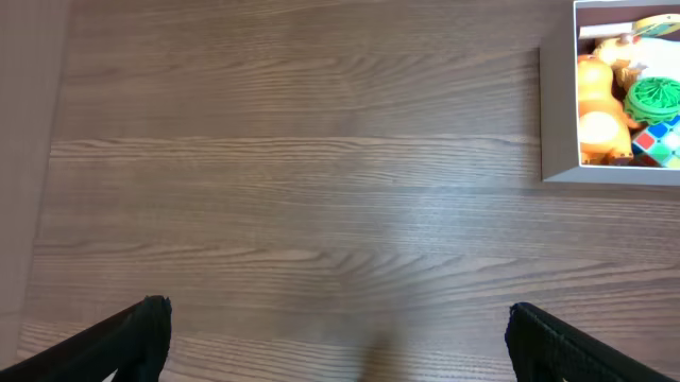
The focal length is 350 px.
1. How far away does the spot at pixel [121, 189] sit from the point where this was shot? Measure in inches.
around 20.8 in
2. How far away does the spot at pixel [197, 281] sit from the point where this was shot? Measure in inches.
around 19.3 in
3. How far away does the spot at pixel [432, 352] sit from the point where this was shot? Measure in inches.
around 17.1 in
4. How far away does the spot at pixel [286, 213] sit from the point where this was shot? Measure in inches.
around 19.2 in
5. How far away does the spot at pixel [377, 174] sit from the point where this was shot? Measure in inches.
around 18.8 in
